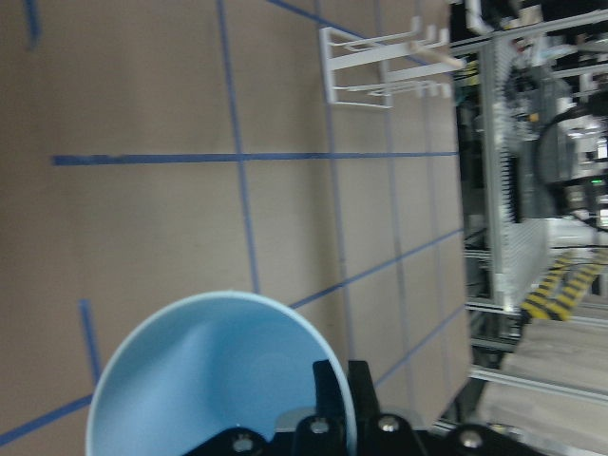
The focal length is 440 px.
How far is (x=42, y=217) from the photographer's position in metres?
0.413

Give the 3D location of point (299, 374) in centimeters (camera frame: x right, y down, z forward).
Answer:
(-0.3, 6.6, 20.1)

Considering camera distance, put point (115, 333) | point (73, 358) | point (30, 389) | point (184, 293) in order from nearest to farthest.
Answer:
point (30, 389), point (73, 358), point (115, 333), point (184, 293)

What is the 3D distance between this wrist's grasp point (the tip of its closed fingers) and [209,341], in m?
0.062

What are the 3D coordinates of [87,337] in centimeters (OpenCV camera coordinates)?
(-22.3, 11.0, 44.9)

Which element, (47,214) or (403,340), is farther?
(403,340)

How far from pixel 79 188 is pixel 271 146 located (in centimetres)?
30.1

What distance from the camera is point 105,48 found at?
46.0 centimetres

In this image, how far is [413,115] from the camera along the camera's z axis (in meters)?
1.106

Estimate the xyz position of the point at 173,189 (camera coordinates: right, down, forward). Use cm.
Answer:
(-16.0, -4.8, 53.0)

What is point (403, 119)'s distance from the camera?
3.457 feet

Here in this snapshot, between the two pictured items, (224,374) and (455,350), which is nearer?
(224,374)

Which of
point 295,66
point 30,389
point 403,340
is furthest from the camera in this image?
point 403,340

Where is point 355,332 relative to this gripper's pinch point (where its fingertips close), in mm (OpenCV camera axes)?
(85, 147, 714)

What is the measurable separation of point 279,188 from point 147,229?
240 mm

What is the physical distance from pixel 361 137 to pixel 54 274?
63.1cm

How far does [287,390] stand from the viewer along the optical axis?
0.203 metres

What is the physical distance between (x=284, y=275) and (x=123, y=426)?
546 mm

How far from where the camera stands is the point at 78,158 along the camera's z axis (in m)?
0.439

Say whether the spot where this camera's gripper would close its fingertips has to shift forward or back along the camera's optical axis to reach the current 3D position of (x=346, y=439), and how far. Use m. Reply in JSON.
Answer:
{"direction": "back", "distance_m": 0.045}

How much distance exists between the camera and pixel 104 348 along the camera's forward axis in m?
0.463

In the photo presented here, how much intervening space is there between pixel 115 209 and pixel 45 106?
0.387 feet

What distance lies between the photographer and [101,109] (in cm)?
45.7

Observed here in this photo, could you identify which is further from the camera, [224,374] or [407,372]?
[407,372]

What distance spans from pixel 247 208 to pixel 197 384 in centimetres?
45.4

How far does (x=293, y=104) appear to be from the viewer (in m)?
0.713

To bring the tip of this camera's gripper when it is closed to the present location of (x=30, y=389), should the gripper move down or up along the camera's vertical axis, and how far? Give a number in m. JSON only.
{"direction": "down", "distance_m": 0.091}
